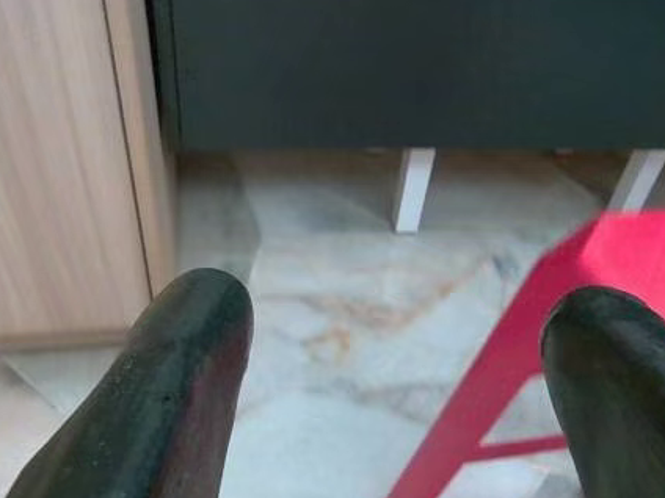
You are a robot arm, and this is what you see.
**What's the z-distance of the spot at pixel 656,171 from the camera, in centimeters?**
107.3 centimeters

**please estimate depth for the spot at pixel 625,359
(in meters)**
0.078 meters

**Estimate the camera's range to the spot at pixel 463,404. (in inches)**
18.5 inches

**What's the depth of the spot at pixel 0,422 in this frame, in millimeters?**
737 millimeters

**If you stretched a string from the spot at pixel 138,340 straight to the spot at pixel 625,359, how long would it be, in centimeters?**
6.1 centimeters

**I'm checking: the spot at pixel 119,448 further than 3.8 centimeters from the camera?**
yes

